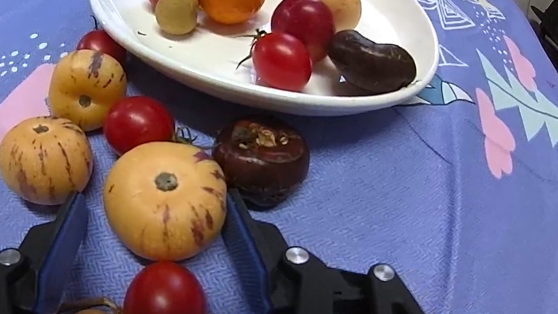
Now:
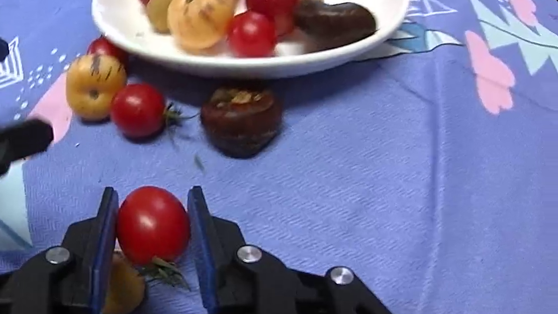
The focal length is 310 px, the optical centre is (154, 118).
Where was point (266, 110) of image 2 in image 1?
[296, 160]
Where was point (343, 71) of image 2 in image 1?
[366, 116]
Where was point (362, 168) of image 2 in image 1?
[383, 228]
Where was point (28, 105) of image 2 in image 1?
out of view
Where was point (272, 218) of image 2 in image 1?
hidden
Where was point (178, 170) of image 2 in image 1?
hidden
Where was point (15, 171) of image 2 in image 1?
out of view
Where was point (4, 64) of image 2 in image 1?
out of view
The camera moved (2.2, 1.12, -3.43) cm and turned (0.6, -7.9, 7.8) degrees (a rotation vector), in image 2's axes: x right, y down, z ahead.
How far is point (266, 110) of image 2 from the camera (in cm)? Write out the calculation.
In image 1: (296, 160)
Lens distortion: too large to triangulate
Depth by eye ≈ 13.9 cm
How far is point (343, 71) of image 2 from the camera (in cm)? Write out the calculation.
In image 1: (366, 116)
Lens distortion: too large to triangulate
Depth by eye ≈ 16.2 cm
